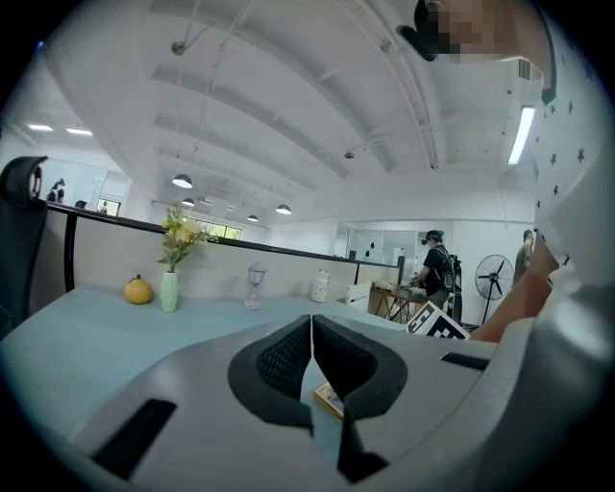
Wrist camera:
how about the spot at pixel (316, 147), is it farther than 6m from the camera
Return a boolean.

False

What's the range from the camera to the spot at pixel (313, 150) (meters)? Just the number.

3.31

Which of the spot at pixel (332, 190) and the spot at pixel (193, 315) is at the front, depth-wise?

spot at pixel (193, 315)

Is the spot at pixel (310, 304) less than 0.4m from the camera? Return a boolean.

False

